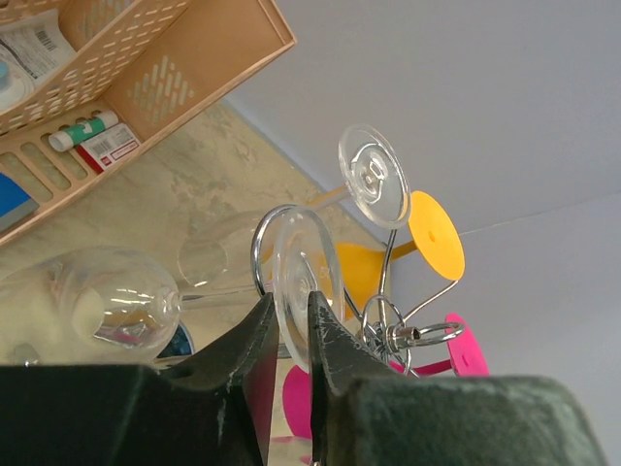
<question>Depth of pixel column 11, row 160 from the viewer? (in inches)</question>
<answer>About 14.8 inches.</answer>
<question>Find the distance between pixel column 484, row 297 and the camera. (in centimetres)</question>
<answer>Roughly 85.7 centimetres.</answer>
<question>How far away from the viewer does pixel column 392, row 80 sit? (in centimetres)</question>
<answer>It's roughly 62.2 centimetres from the lens.</answer>
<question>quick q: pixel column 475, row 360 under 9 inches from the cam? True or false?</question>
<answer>False</answer>
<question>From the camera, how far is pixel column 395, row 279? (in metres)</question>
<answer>1.032 metres, roughly.</answer>
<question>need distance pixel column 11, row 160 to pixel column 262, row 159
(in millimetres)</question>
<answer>Roughly 393 millimetres in a straight line.</answer>
